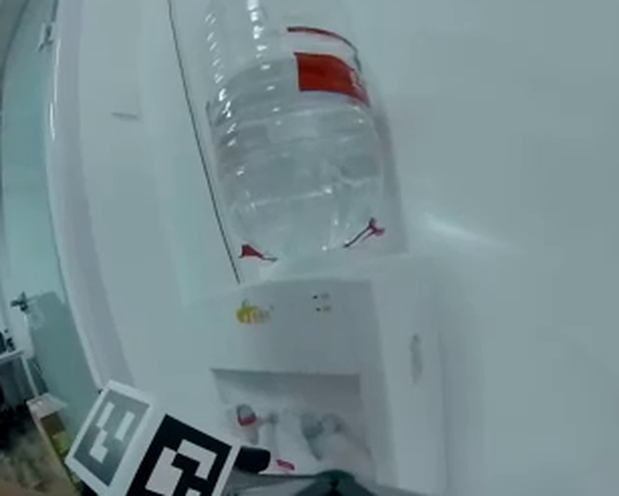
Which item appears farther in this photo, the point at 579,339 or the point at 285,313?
the point at 579,339

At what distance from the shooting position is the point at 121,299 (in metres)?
0.791

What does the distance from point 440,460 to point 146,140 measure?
1.179 metres

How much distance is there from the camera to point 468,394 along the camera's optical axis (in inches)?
18.67

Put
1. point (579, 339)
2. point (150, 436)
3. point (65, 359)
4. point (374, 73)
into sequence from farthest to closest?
point (65, 359), point (374, 73), point (579, 339), point (150, 436)

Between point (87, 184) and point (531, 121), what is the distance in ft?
3.374

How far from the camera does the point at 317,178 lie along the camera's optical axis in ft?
1.273

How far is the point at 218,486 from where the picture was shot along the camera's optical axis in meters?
0.147

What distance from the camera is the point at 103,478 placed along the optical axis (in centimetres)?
11.9

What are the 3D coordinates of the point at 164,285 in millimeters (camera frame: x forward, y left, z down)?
(891, 443, 99)

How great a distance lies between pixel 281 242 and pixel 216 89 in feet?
0.807

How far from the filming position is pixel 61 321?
2.620 feet

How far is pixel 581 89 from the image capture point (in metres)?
0.377

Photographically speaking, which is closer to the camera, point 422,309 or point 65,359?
point 422,309

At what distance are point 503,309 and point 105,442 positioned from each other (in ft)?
1.804

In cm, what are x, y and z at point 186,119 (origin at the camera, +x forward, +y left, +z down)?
(83.3, 33.8, -36.3)

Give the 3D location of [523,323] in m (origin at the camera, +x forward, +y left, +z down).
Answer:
(0.431, -0.360, 0.112)

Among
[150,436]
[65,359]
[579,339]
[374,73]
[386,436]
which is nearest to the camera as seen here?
[150,436]

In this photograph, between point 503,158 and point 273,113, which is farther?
point 503,158

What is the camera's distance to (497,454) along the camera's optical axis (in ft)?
1.421

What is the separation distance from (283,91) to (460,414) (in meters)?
0.610

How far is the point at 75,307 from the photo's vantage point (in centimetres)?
69.9

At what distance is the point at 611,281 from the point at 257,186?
555 mm
